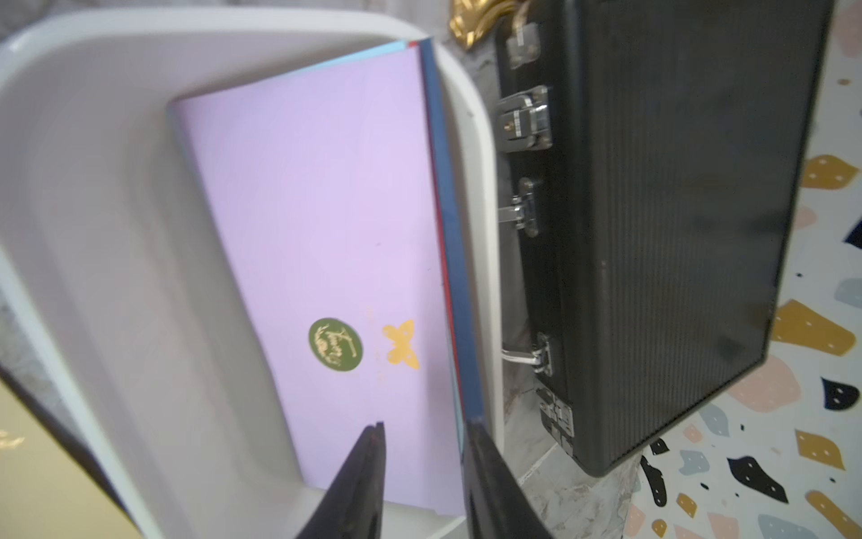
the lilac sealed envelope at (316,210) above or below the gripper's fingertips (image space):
above
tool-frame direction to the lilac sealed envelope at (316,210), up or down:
up
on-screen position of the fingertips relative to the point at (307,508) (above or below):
above
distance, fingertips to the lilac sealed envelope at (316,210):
91 millimeters
